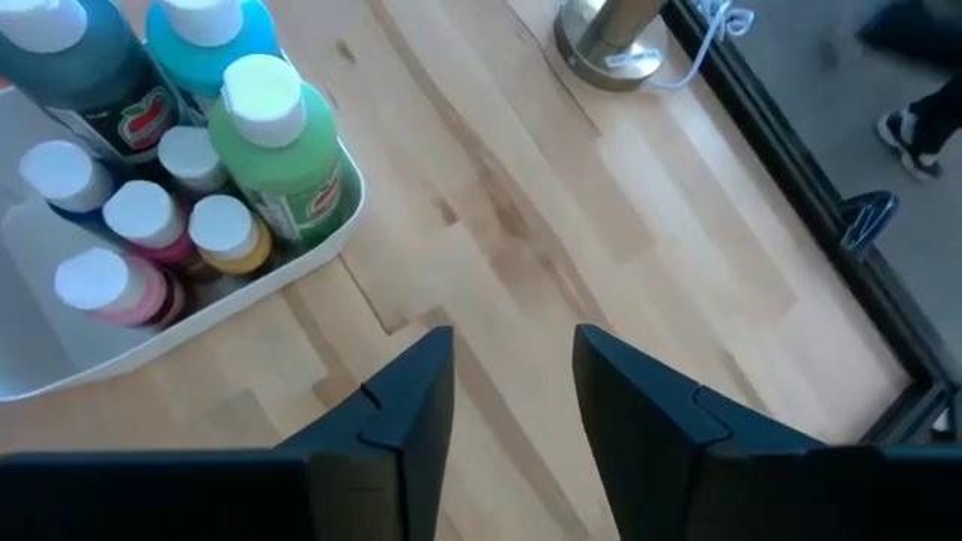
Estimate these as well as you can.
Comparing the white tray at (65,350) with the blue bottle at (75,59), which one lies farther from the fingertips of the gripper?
The white tray
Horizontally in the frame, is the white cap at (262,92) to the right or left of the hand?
Left
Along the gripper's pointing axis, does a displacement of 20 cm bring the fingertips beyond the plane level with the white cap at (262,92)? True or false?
True
